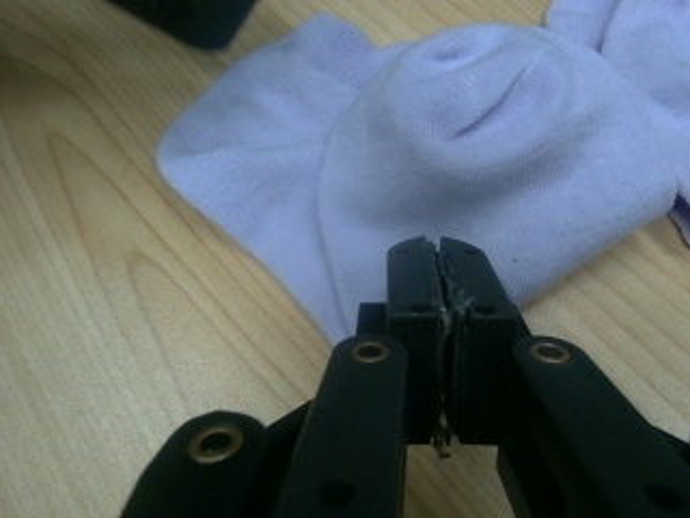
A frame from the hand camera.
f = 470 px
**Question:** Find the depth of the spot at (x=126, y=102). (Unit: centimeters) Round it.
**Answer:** 15

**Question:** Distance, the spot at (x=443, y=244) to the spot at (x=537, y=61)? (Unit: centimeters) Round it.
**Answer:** 5

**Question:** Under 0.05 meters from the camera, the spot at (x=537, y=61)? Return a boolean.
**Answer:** false

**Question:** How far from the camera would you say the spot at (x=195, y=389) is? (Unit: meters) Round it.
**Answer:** 0.11

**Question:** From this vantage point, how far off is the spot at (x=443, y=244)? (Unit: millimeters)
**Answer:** 95

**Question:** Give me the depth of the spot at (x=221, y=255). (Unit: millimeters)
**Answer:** 123

